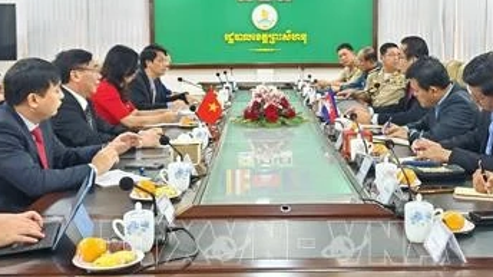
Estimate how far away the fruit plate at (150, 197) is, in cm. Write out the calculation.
Opposite edges: (129, 195), (181, 193)
Actual size ≈ 17.0 cm
Size in the image = sqrt((181 - 129)^2 + (195 - 193)^2) = 52 px
Focal length ≈ 670 px
Depth = focal length * actual size / size in the image = 670 * 17.0 / 52 = 219.0 cm
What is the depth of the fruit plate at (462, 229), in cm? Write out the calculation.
Opposite edges: (444, 225), (474, 225)
Actual size ≈ 8.2 cm
Size in the image = 474 - 444 = 30 px
Depth = focal length * actual size / size in the image = 670 * 8.2 / 30 = 183.1 cm
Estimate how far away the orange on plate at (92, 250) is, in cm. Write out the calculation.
Opposite edges: (76, 249), (108, 249)
Actual size ≈ 7.4 cm
Size in the image = 108 - 76 = 32 px
Depth = focal length * actual size / size in the image = 670 * 7.4 / 32 = 154.9 cm
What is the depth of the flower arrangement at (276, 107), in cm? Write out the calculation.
Opposite edges: (241, 117), (302, 117)
Actual size ≈ 37.1 cm
Size in the image = 302 - 241 = 61 px
Depth = focal length * actual size / size in the image = 670 * 37.1 / 61 = 407.5 cm
